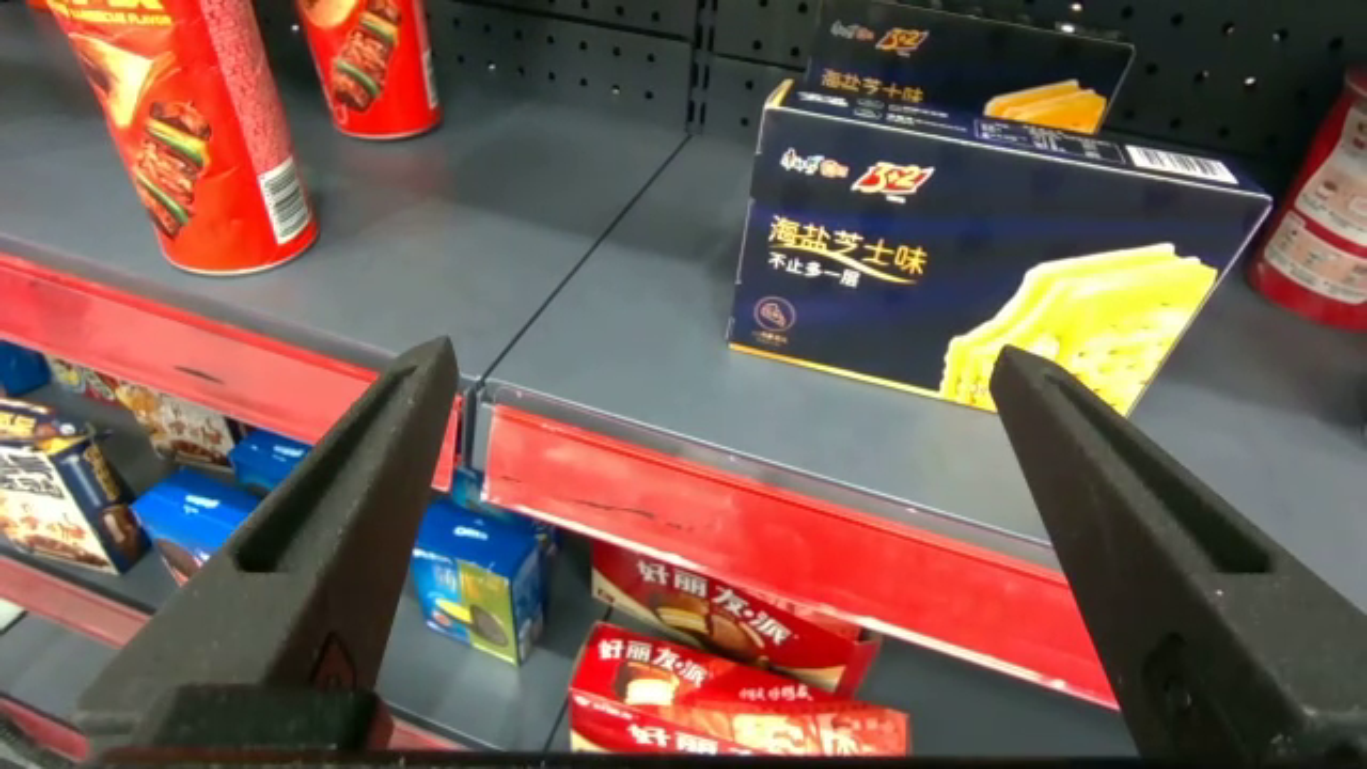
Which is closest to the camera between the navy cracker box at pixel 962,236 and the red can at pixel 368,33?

the navy cracker box

